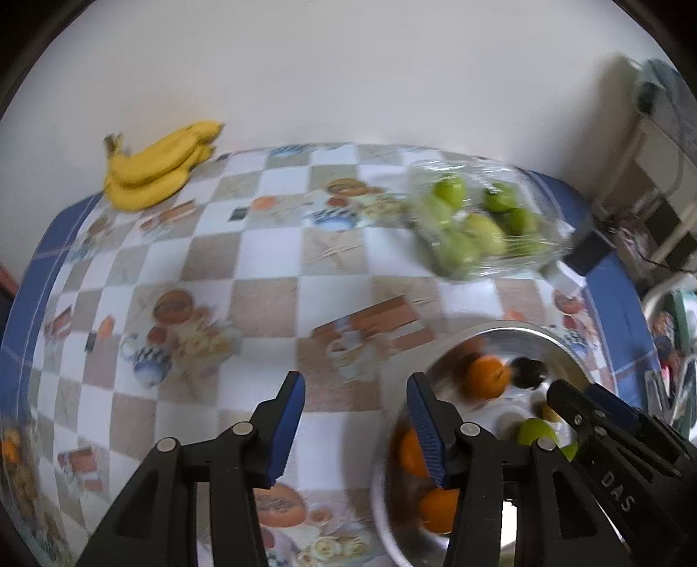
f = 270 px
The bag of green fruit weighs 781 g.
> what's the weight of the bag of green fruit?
The bag of green fruit weighs 781 g.
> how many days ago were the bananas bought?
Can't tell from the photo when the bananas were bought.
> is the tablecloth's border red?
No, the tablecloth's border is blue.
> Guess how far the round stainless steel bowl located at x=519, y=332 is from the lens. Roughly is fine.
20cm.
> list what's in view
Bananas, a clear plastic bag of green fruit, a metal bowl with orange, green and dark round items, a patterned tablecloth, and black gripper fingers.
